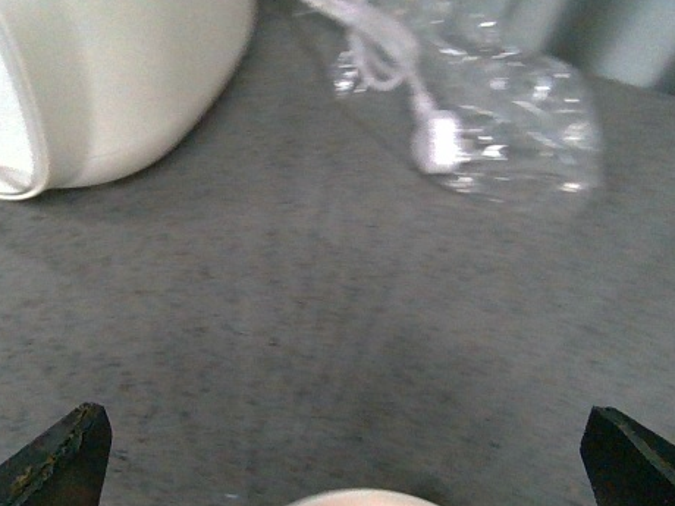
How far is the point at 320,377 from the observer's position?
263mm

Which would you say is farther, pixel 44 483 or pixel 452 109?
pixel 452 109

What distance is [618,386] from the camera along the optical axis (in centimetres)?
28.6

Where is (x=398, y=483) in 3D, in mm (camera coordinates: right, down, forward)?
(25, 95, 238)

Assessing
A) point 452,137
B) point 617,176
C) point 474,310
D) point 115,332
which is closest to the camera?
point 115,332

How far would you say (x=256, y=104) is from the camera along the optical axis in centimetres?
37.1

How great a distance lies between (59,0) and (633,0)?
0.383 metres

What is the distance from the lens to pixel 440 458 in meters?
0.248

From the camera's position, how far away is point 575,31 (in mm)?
449

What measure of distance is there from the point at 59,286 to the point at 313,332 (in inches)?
4.89

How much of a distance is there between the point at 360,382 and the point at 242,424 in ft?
0.186

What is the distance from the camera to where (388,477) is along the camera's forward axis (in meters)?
0.239

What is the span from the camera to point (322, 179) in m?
0.341

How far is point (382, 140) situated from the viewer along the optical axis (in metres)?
0.367

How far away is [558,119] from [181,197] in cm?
21.9

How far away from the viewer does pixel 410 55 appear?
39.0 cm

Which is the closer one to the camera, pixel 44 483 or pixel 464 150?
pixel 44 483

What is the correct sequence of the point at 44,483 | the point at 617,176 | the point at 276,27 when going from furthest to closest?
the point at 276,27
the point at 617,176
the point at 44,483

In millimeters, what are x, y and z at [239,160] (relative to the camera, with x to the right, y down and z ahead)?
(-57, -53, 340)

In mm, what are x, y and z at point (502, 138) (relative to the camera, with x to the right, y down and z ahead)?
(94, -65, 350)

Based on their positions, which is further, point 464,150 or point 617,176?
point 617,176

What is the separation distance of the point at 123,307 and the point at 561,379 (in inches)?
8.31

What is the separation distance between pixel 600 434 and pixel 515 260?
0.234m
